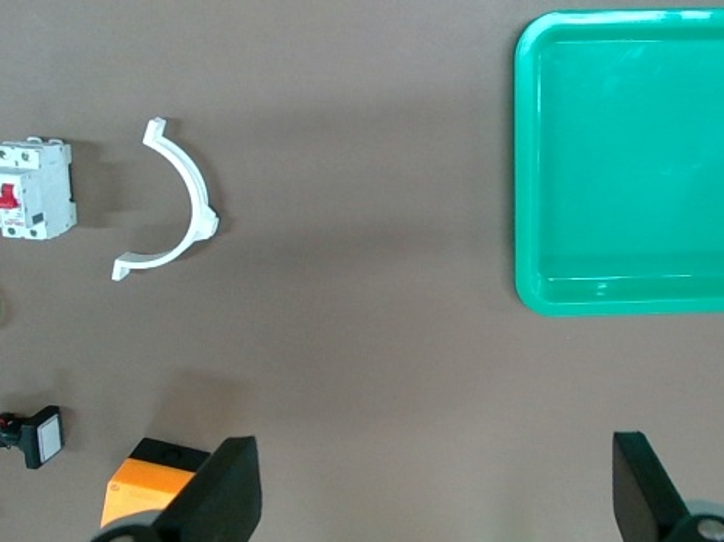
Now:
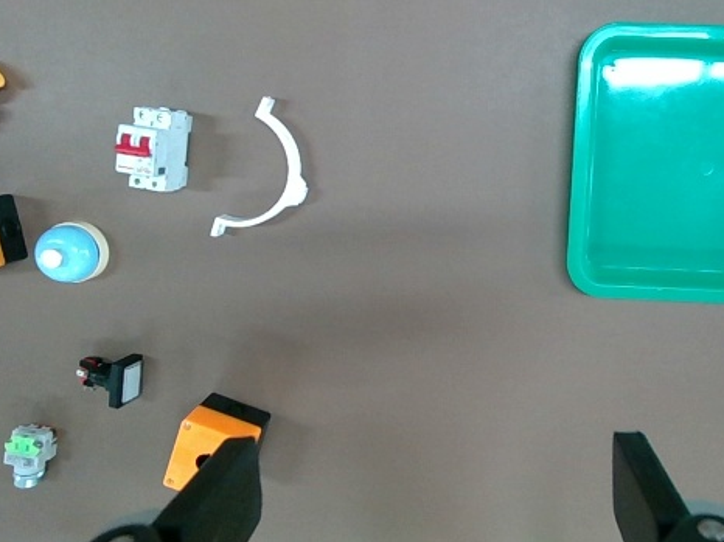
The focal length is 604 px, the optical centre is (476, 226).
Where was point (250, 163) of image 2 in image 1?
[148, 194]
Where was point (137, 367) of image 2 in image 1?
[53, 421]
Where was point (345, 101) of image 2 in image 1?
[249, 116]
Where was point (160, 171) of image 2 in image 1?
[36, 219]
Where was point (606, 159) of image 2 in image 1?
[554, 163]
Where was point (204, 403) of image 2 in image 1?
[134, 453]
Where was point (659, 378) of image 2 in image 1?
[621, 386]
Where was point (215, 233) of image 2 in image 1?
[117, 277]
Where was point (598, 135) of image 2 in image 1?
[544, 138]
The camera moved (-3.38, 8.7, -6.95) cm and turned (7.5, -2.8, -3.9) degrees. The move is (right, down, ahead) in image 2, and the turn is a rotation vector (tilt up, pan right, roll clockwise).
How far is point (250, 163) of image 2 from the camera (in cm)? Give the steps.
Match in image 1: (148, 194)
Lens distortion: small
Without the rotation = (148, 194) rotated by (-7.5, 2.8, 3.9) degrees = (186, 252)
Shift in y = 252 − 163 = 89 px
Pixels from centre = 252 − 226 = 26 px
Depth = (focal length × move down − pixels from centre × move ahead) / shift = (604 × 8.7 − 26 × (-6.95)) / 89 = (5254.8 − (-180.7)) / 89 = 5435.5 / 89 = 61.1 cm
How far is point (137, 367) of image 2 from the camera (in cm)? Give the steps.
Match in image 1: (53, 421)
Lens distortion: small
Without the rotation = (53, 421) rotated by (-7.5, 2.8, 3.9) degrees = (62, 475)
Shift in y = 475 − 367 = 108 px
Pixels from centre = 475 − 226 = 249 px
Depth = (focal length × move down − pixels from centre × move ahead) / shift = (604 × 8.7 − 249 × (-6.95)) / 108 = (5254.8 − (-1730.55)) / 108 = 6985.35 / 108 = 64.7 cm
